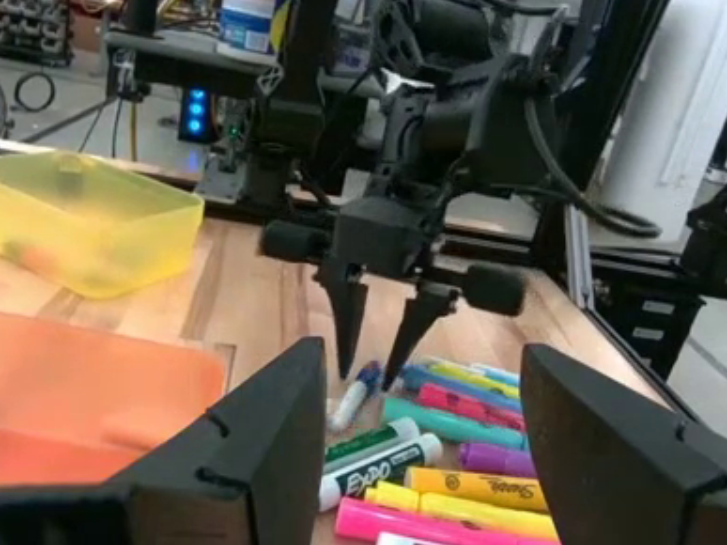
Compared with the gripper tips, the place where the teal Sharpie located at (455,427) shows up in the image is lower.
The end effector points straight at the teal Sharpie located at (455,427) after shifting 41 mm to the right and 182 mm down.
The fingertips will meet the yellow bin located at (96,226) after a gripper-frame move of 222 mm to the left, 76 mm down and 343 mm forward.
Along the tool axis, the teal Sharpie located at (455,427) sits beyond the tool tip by 240 mm.
